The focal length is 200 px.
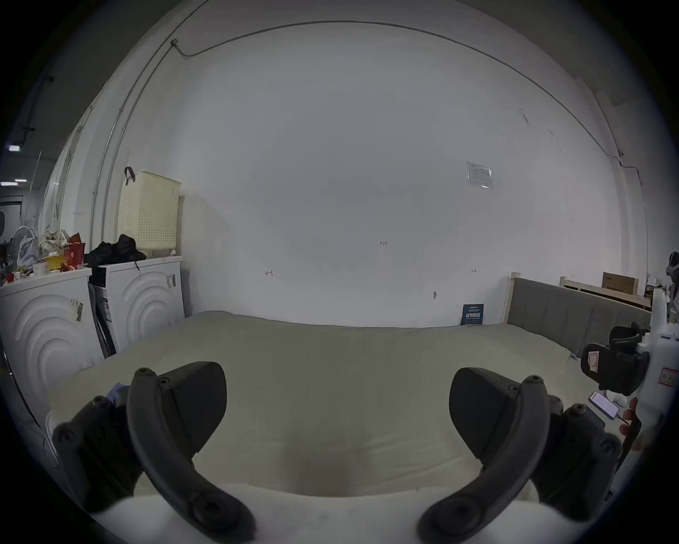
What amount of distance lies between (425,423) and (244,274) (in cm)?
114.8

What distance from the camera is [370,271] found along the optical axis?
1.104 m

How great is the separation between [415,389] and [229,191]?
1378 millimetres

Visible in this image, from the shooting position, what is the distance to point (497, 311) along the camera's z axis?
3.664 feet

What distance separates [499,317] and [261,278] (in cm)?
163.3

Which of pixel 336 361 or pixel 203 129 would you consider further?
pixel 203 129

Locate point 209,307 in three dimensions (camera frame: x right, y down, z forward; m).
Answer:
(-0.872, 0.232, 1.154)

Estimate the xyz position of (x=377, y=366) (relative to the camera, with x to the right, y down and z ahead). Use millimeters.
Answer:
(138, 339, 673)

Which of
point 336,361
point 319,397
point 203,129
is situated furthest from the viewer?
point 203,129

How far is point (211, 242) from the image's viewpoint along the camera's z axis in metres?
1.109

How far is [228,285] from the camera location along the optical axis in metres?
1.135

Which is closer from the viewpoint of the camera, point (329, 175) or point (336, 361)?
point (336, 361)

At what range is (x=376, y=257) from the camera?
109.5 cm

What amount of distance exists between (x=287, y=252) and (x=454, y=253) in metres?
0.993

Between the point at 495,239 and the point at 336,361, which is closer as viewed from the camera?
the point at 336,361

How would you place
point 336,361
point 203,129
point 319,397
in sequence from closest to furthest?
point 319,397
point 336,361
point 203,129

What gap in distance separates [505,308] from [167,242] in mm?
2283

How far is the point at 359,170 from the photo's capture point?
3.411ft

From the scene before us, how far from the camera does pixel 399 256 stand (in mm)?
1093

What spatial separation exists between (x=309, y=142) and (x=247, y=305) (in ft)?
3.458

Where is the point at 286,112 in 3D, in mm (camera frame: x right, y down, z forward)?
(-343, -1032, 993)

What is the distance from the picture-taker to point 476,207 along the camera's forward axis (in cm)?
104.8

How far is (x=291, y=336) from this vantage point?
2.971ft
